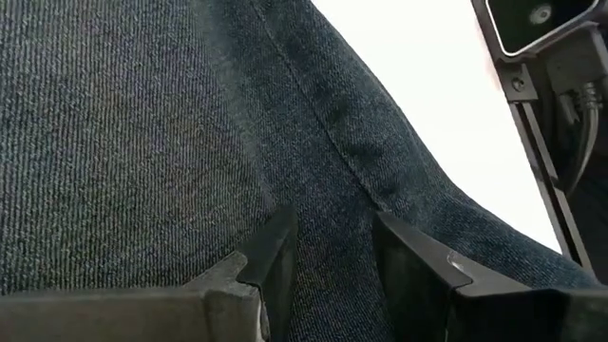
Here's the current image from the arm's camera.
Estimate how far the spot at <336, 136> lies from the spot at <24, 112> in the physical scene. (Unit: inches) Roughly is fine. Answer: approx. 4 in
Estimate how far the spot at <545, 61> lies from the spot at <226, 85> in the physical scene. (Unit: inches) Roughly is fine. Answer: approx. 7 in
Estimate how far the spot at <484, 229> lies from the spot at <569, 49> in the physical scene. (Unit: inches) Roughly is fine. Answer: approx. 5 in
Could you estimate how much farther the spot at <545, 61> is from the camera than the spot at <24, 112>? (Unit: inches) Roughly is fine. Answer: approx. 3 in
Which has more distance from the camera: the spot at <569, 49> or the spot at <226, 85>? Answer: the spot at <569, 49>
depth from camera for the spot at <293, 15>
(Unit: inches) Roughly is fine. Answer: approx. 5 in
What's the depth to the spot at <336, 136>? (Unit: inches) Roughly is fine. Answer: approx. 5 in
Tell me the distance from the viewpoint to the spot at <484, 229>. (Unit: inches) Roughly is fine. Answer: approx. 5 in
